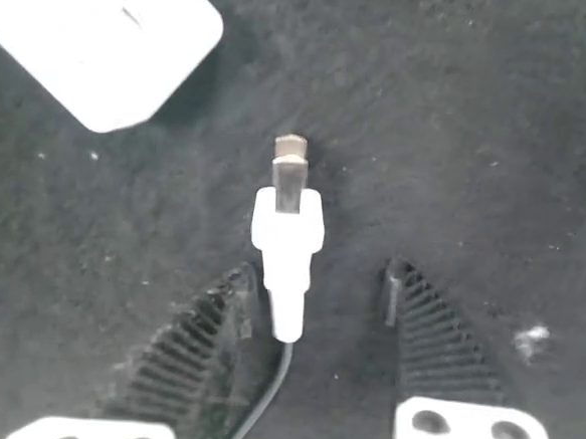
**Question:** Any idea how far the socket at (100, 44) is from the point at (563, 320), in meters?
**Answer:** roughly 0.14 m

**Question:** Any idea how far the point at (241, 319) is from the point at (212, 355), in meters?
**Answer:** roughly 0.02 m

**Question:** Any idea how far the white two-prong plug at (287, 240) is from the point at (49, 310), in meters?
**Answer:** roughly 0.07 m

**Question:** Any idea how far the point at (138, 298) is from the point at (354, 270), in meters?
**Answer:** roughly 0.06 m

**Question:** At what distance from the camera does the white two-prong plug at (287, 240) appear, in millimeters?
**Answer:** roughly 101 mm

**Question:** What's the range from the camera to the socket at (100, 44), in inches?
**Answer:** roughly 4 in

